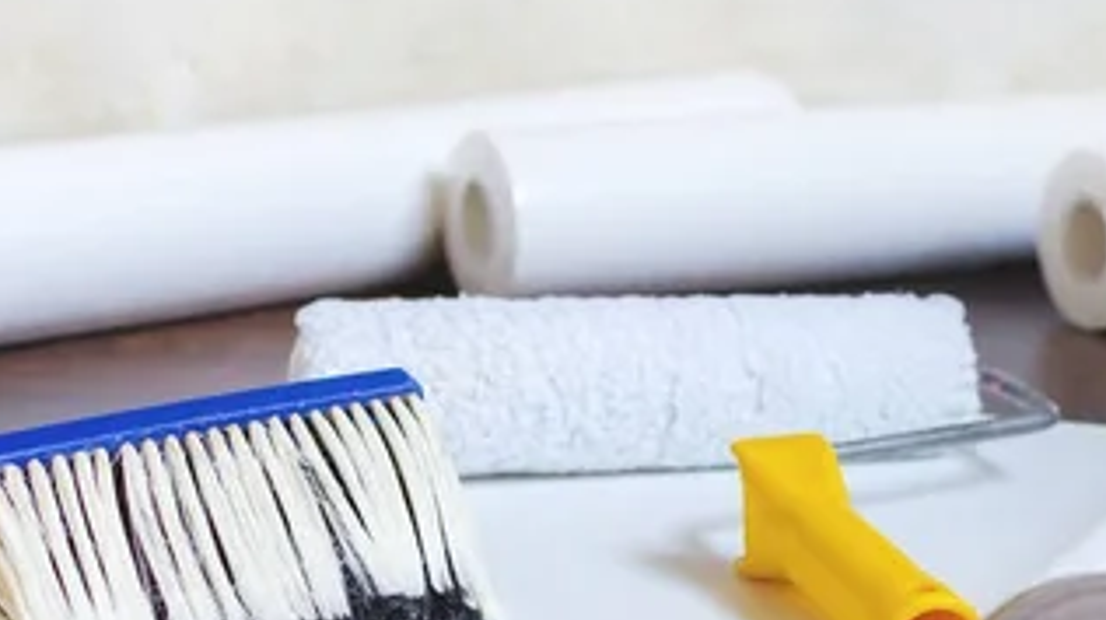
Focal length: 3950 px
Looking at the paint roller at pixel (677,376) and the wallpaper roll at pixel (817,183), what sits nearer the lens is the paint roller.
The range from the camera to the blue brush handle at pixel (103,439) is 125.9 cm.
